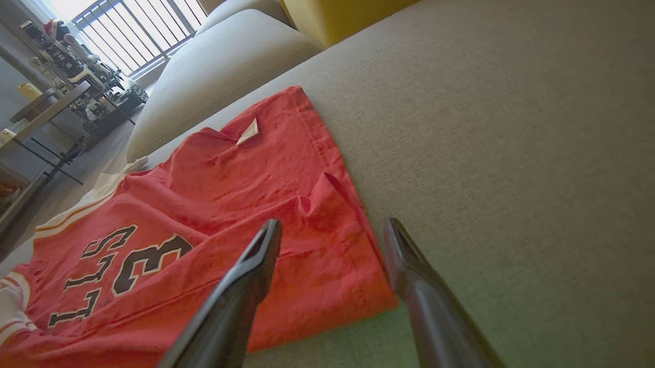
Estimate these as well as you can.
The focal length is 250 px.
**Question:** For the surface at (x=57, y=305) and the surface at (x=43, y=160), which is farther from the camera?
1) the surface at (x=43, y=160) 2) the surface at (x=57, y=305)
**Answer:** 1)

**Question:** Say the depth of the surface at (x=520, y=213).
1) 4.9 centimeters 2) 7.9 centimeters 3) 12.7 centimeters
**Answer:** 3)

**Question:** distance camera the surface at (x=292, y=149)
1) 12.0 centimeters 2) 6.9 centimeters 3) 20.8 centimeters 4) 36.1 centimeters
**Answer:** 3)

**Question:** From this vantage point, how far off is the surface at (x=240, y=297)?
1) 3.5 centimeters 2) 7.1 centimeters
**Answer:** 2)

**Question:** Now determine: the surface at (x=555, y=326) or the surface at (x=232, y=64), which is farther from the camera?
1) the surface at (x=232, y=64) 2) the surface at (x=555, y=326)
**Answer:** 1)

